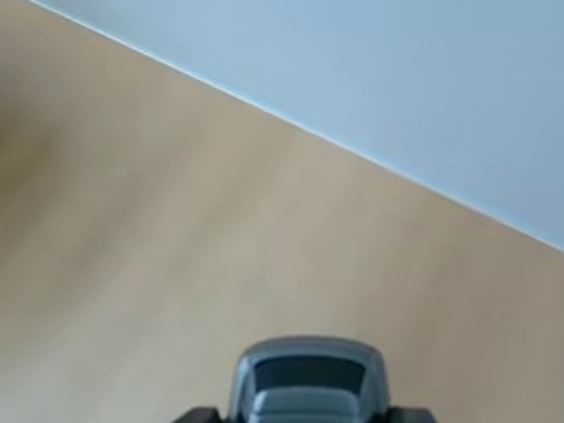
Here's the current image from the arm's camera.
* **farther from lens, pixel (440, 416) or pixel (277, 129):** pixel (277, 129)
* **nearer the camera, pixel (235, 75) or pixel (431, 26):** pixel (431, 26)
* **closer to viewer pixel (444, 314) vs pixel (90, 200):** pixel (444, 314)
